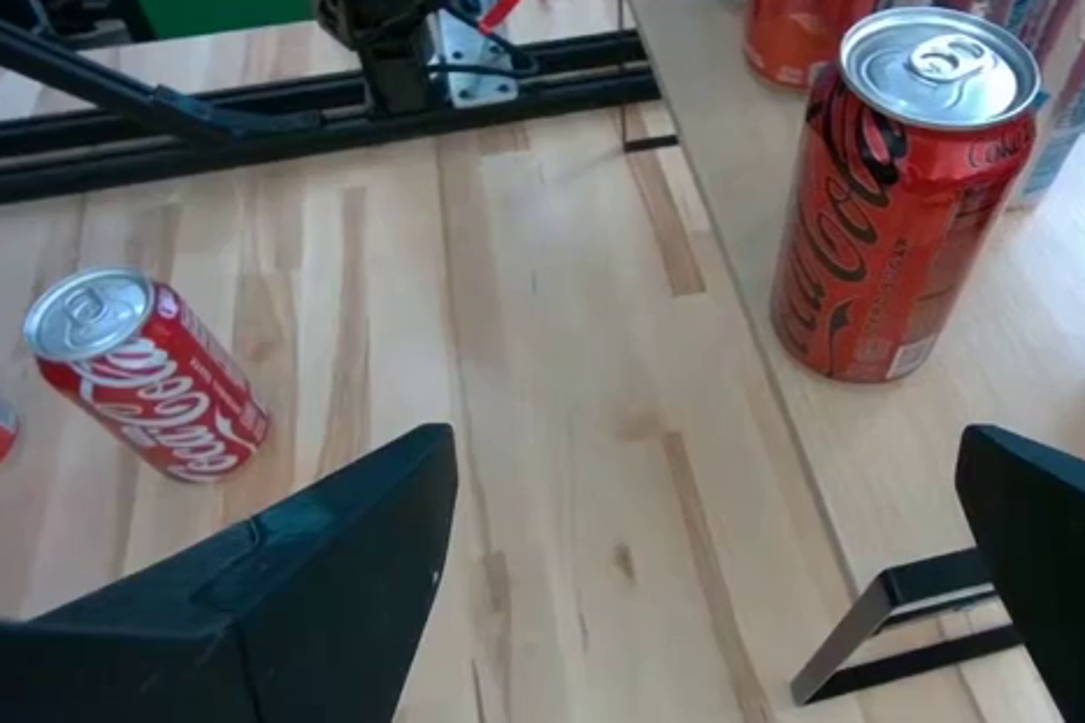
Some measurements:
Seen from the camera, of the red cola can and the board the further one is the board.
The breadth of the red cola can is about 6 cm.
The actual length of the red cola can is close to 13 cm.
